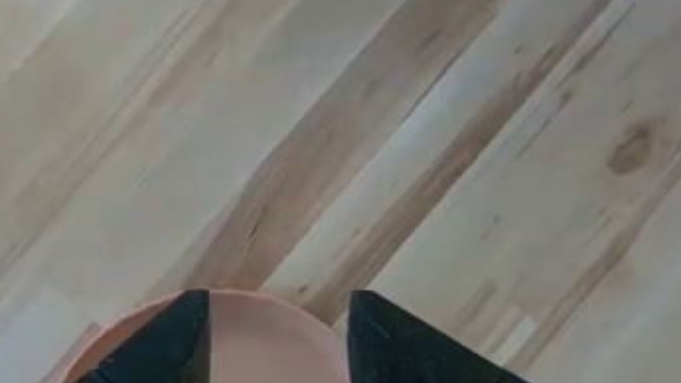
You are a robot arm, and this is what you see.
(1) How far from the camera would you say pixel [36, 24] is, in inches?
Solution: Around 12.9 in.
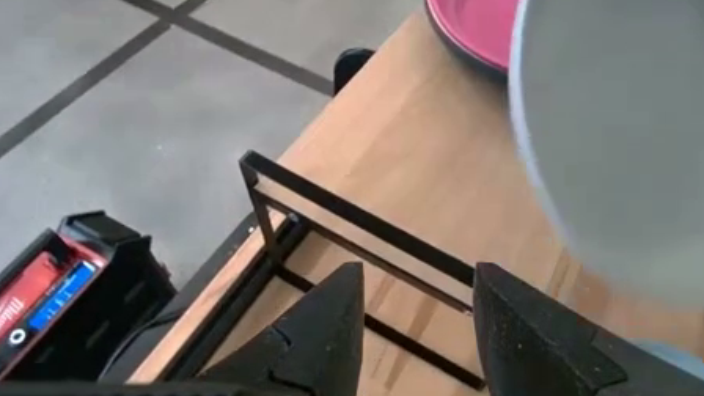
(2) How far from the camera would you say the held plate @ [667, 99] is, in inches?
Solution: Around 9.4 in.
